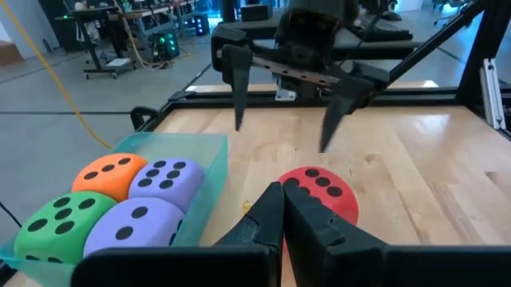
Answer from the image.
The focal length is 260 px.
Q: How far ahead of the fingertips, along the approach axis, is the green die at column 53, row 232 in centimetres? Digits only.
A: 11.4
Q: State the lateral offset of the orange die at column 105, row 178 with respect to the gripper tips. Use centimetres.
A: 20.4 to the left
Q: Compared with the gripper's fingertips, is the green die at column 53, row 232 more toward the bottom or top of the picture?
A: Bottom
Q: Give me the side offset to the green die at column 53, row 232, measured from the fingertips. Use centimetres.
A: 21.5 to the left
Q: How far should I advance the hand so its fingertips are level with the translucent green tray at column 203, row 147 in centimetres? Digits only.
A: 32.3
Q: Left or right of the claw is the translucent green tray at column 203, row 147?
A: left
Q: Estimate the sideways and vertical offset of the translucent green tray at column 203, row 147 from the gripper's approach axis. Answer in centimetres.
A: 10.5 to the left and 10.0 down
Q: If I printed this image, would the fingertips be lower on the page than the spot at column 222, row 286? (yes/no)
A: No
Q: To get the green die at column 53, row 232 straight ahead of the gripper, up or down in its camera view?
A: down
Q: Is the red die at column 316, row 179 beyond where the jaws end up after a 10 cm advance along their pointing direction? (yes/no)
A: Yes
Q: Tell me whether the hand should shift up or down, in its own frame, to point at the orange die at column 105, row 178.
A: down
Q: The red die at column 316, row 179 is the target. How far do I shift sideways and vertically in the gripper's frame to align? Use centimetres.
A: 5.6 to the right and 8.1 down
